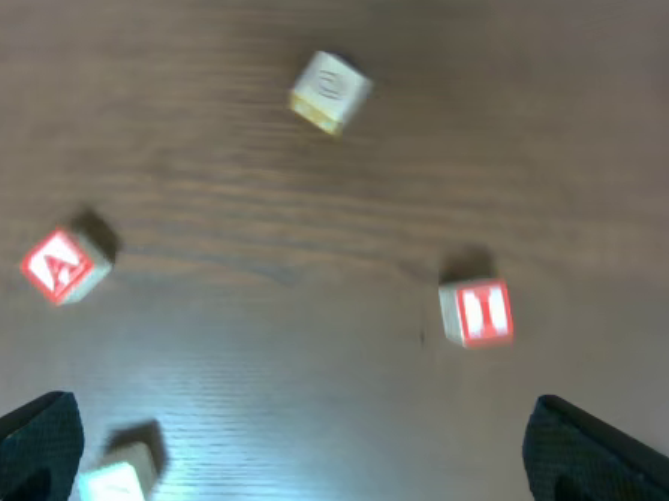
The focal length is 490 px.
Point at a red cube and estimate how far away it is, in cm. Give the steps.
Location: (66, 265)
Opposite edges: (40, 289), (91, 242)
Span in the image = √((91 - 40)² + (289 - 242)²) = 69 px
Real span ≈ 3.9 cm
Depth = focal length · real span / span in the image = 490 · 3.9 / 69 = 27.7 cm
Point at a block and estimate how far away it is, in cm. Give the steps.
Location: (330, 91)
Opposite edges: (303, 75), (357, 110)
Span in the image = √((357 - 303)² + (110 - 75)²) = 64 px
Real span ≈ 3.6 cm
Depth = focal length · real span / span in the image = 490 · 3.6 / 64 = 27.6 cm
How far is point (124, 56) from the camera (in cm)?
29.9
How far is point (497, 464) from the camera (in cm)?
29.9
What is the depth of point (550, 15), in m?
0.313
